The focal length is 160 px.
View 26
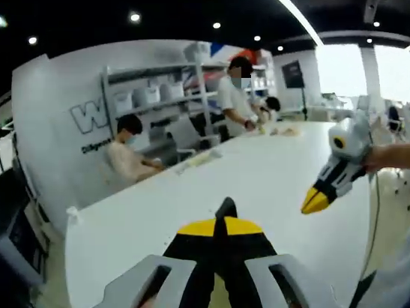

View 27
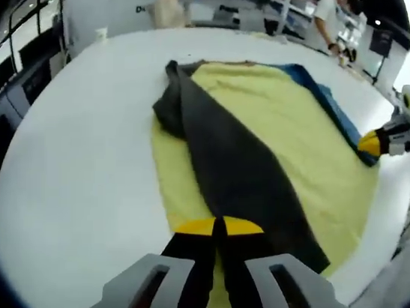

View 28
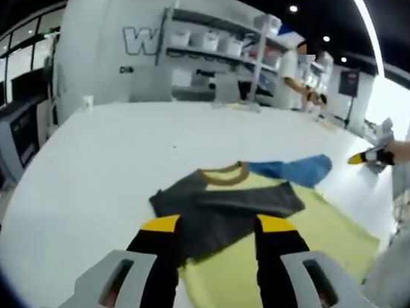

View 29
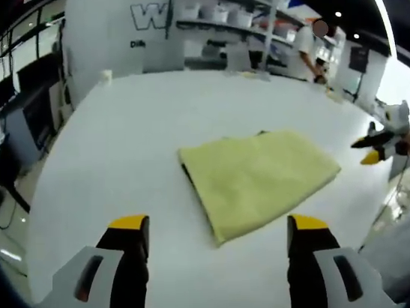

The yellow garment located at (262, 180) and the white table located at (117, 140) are 0.4 m apart.
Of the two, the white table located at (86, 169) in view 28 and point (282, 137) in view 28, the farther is point (282, 137) in view 28.
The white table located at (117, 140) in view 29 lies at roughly 0.4 m from the camera.
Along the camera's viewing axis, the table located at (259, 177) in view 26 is 0.8 m out.
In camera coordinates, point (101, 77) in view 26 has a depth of 2.0 m.
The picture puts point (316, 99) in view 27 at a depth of 0.3 m.
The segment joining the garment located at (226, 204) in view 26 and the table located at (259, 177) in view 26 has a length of 0.7 m.
